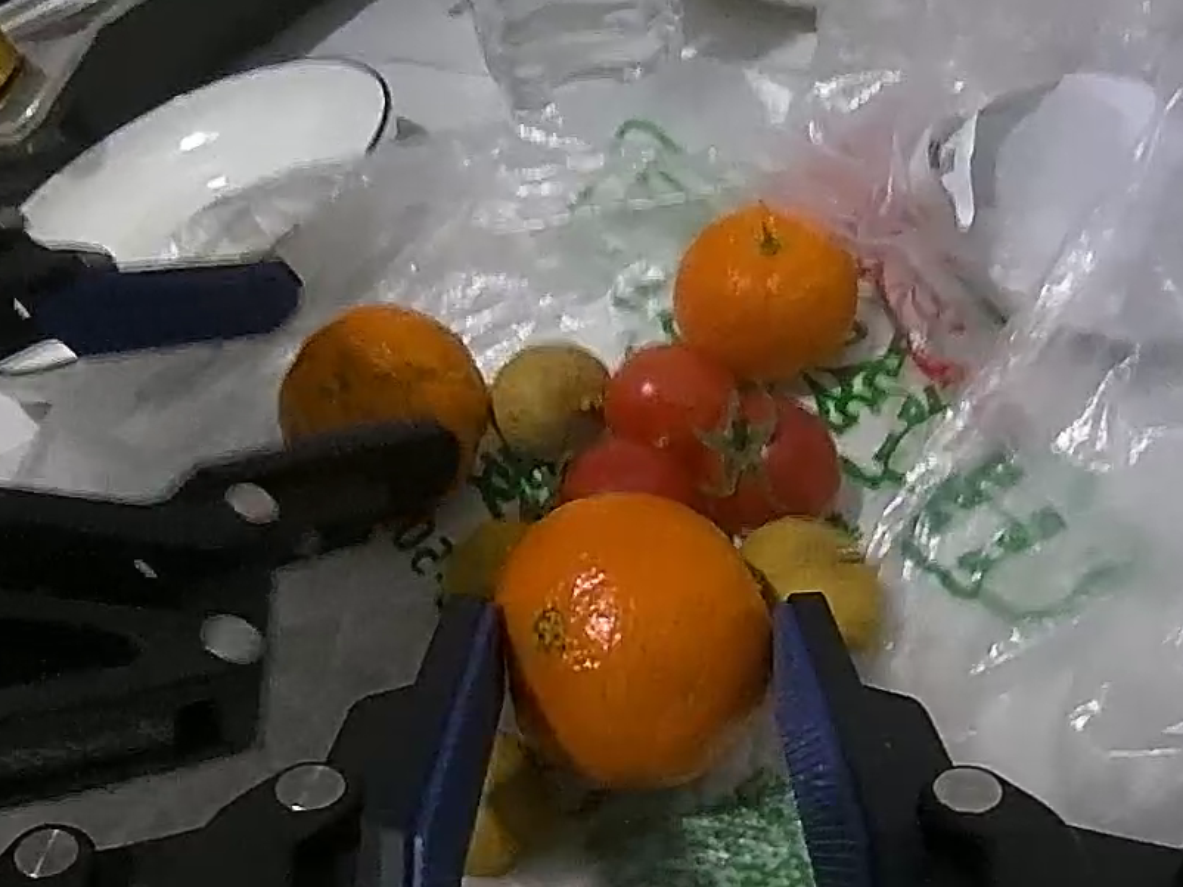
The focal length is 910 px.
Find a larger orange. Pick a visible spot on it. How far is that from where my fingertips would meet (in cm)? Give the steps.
Where the fingertips would meet: pixel (641, 625), depth ~ 12.9 cm
Larger orange: pixel (635, 614), depth ~ 11.1 cm
Forward = object depth - fingertip depth = 11.1 - 12.9 = -1.8 cm
Right of the fingertips ~ -0.1 cm
Down from the fingertips ~ -0.7 cm
Distance = sqrt(forward**2 + right**2 + down**2) = sqrt((-1.8)**2 + (-0.1)**2 + (-0.7)**2) = 1.9 cm
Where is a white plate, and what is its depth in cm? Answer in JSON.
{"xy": [250, 129], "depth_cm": 33.0}
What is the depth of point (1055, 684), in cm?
13.6
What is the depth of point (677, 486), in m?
0.161
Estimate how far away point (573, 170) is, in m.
0.231
